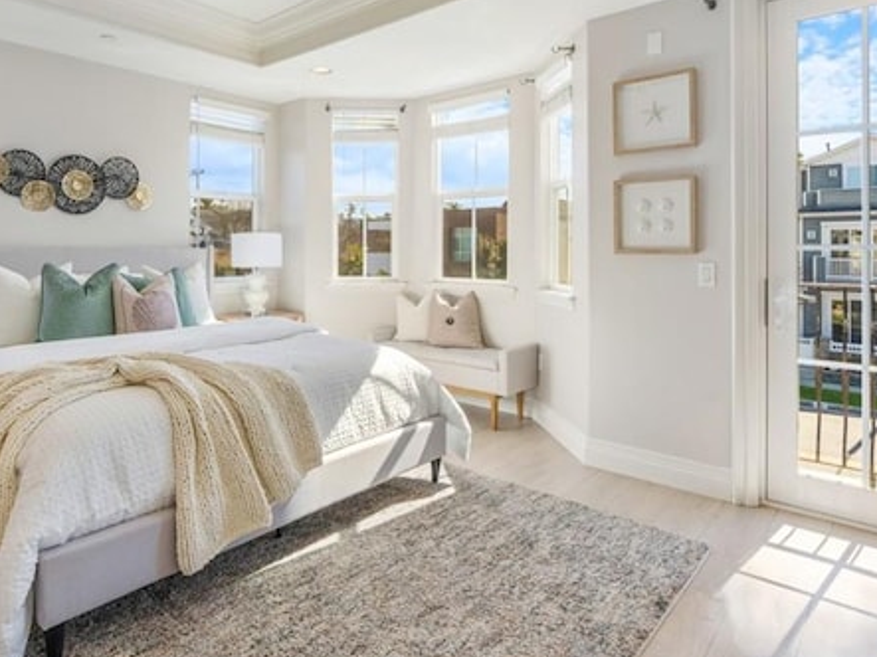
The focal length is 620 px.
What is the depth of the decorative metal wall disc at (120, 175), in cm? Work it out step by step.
Endpoints: (120, 156), (120, 200)
Real size ≈ 30.6 cm
Apparent size = 200 - 156 = 44 px
Depth = focal length · real size / apparent size = 620 · 30.6 / 44 = 431.2 cm
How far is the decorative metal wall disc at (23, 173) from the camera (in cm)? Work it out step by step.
Endpoints: (17, 148), (17, 197)
Real size ≈ 30.1 cm
Apparent size = 197 - 148 = 49 px
Depth = focal length · real size / apparent size = 620 · 30.1 / 49 = 380.9 cm
